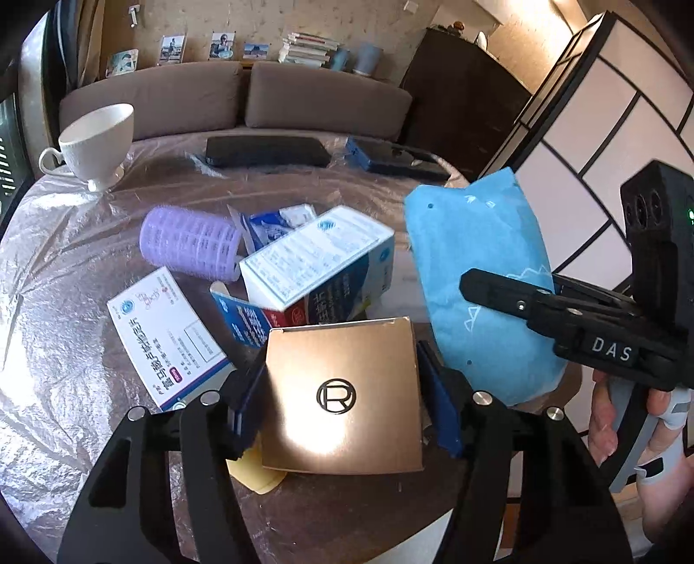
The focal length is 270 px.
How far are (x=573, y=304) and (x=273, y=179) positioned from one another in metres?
0.274

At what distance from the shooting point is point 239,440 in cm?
6.6

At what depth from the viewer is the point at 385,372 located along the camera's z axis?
91mm

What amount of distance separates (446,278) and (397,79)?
181.5 cm

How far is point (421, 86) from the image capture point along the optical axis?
49.21 inches

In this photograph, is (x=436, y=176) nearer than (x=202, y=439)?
No

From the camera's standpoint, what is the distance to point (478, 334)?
0.462ft

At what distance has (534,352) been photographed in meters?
0.123

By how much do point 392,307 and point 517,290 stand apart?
0.267 ft

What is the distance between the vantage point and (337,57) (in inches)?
41.26

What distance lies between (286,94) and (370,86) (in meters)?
0.435

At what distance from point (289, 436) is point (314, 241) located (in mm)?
92

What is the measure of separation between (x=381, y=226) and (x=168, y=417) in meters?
0.133

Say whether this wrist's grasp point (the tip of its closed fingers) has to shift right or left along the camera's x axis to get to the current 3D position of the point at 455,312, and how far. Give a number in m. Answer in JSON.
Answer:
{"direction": "right", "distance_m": 0.066}

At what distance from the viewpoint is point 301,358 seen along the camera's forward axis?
0.322ft

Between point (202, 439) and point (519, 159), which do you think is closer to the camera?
point (202, 439)

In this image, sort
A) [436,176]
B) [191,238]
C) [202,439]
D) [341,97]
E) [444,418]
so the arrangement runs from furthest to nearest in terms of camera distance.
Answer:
[341,97] > [436,176] > [191,238] > [444,418] > [202,439]

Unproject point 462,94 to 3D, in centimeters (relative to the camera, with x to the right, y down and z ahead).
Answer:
(66.6, -108.0, 112.5)

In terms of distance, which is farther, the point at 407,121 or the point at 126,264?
the point at 407,121

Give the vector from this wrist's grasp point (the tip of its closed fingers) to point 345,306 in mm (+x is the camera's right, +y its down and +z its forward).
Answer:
(0, -24, 9)

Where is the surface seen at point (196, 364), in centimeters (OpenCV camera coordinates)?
(-7.5, 4.0, 11.5)

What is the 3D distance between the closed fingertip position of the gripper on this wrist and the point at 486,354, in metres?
0.085

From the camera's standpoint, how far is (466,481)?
0.155ft

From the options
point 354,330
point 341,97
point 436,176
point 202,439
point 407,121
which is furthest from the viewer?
point 407,121

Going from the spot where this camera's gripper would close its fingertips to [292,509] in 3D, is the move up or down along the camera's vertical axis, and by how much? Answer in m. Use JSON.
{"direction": "down", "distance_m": 0.102}

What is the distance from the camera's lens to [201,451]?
0.051 m

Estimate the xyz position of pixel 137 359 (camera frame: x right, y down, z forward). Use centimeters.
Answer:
(-10.8, 3.9, 10.4)
